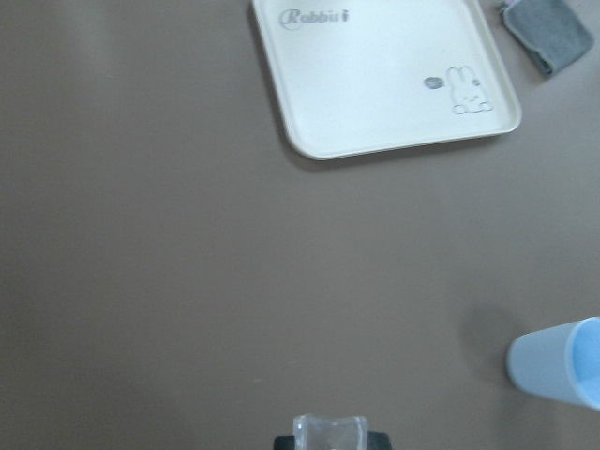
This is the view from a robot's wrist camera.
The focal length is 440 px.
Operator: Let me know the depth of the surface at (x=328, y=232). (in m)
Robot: The range from the camera to the surface at (x=328, y=232) is 0.405 meters.
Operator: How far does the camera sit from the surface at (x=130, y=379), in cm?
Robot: In camera coordinates, the surface at (x=130, y=379) has a depth of 32.9 centimeters.
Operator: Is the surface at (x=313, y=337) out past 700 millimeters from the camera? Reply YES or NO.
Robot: NO.
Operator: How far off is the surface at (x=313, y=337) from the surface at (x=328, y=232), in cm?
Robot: Going straight from the surface at (x=328, y=232) to the surface at (x=313, y=337) covers 9.6 centimeters.
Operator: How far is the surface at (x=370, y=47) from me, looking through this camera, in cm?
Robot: The surface at (x=370, y=47) sits 48.1 centimeters from the camera.
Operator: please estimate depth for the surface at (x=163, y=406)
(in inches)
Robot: The z-distance from the camera to the surface at (x=163, y=406) is 12.9 inches.
